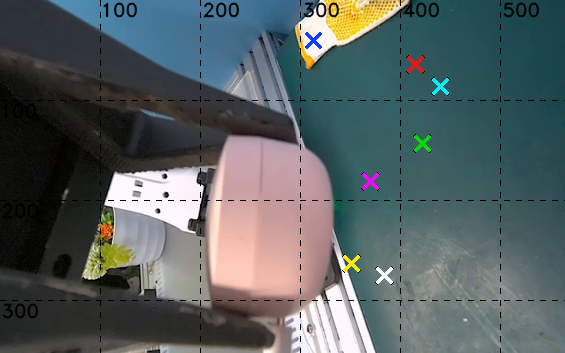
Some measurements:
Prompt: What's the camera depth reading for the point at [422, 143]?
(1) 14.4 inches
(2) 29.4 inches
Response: 1

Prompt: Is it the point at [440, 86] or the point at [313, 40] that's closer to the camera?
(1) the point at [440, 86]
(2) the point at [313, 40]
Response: 1

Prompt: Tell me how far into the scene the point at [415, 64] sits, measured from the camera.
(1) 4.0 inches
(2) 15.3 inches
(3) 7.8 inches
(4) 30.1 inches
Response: 2

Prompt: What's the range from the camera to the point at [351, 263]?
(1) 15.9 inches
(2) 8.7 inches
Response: 1

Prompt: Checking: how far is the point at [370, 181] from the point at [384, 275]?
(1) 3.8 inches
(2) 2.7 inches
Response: 1

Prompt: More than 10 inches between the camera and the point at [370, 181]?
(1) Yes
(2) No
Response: 1

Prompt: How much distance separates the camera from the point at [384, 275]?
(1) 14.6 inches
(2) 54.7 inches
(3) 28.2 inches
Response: 1

